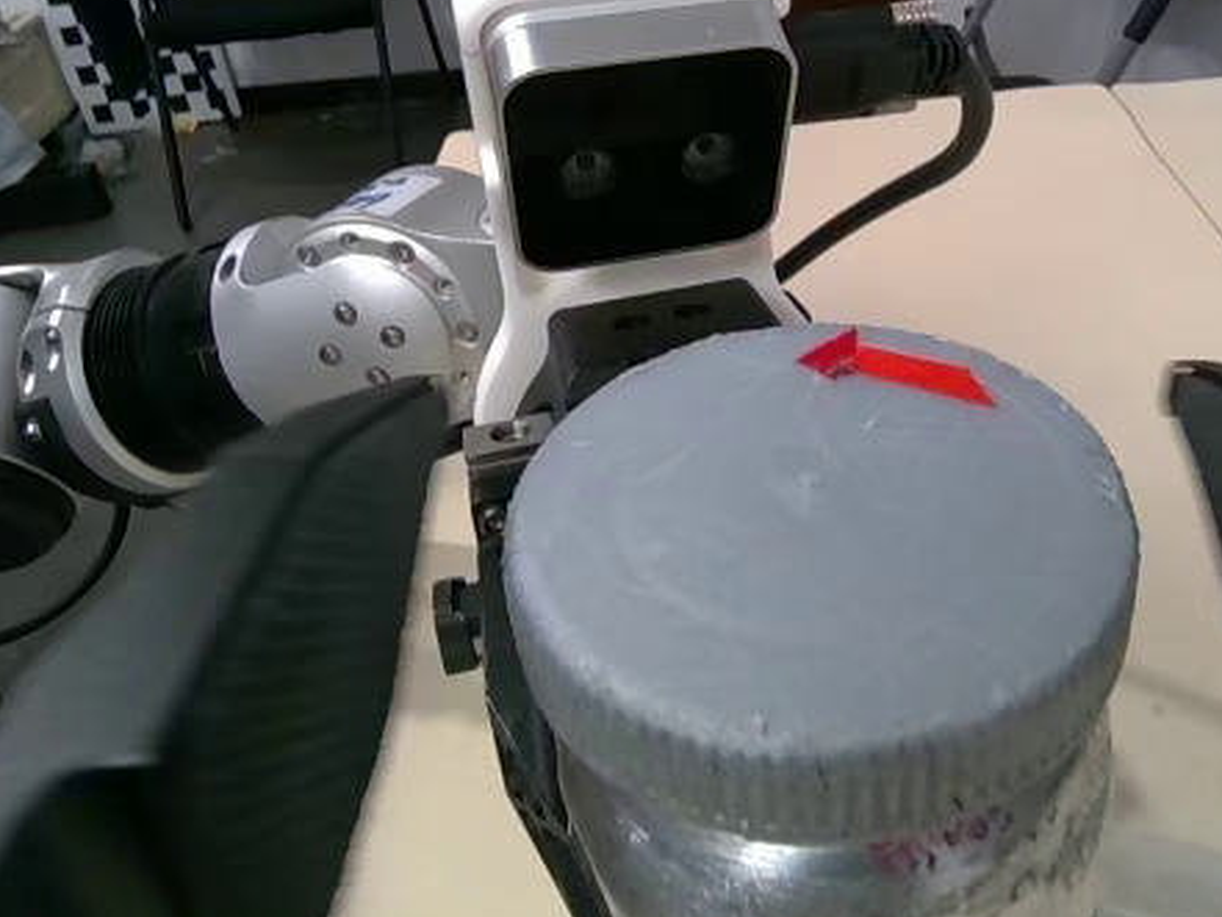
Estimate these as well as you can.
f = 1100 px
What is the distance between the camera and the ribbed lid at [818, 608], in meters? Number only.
0.074
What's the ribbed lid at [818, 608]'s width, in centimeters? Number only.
4.4
